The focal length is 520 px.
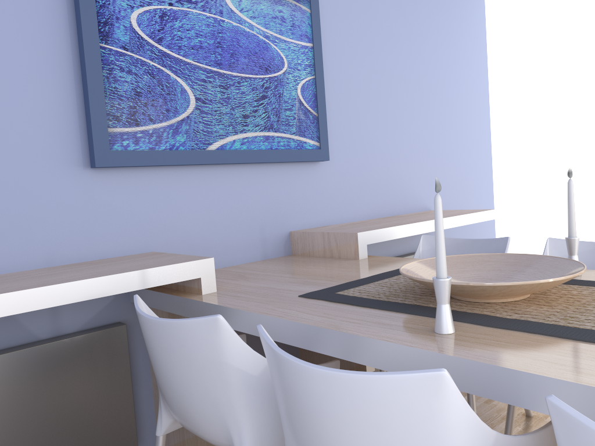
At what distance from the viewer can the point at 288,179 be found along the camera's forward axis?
2654 mm

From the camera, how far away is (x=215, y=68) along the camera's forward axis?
2275 mm

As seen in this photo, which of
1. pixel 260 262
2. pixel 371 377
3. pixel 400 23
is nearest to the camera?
pixel 371 377

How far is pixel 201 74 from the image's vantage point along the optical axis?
7.31 ft

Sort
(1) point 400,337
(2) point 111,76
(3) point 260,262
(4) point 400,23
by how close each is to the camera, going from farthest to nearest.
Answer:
(4) point 400,23 → (3) point 260,262 → (2) point 111,76 → (1) point 400,337

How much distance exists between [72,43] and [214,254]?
1030 millimetres

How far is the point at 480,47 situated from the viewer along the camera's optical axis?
3964 millimetres

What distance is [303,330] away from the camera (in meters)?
1.31

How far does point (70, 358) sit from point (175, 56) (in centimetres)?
125

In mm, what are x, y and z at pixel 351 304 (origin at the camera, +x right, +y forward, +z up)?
(155, 1471, -231)

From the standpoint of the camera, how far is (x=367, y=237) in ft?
7.77

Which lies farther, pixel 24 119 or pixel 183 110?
pixel 183 110

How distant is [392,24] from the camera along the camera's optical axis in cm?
323

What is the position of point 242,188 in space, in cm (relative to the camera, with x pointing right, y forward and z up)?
(-26, 246, 17)

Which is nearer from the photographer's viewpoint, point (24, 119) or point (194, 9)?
point (24, 119)

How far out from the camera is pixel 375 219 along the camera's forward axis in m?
3.08

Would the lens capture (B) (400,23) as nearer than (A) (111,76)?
No

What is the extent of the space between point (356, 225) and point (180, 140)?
1.06 m

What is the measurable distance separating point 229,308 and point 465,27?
10.4 ft

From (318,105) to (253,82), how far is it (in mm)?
423

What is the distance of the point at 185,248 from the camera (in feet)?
7.40

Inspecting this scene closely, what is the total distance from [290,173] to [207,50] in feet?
2.43

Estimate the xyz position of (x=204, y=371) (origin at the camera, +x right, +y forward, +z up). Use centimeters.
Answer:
(-22, 121, -35)
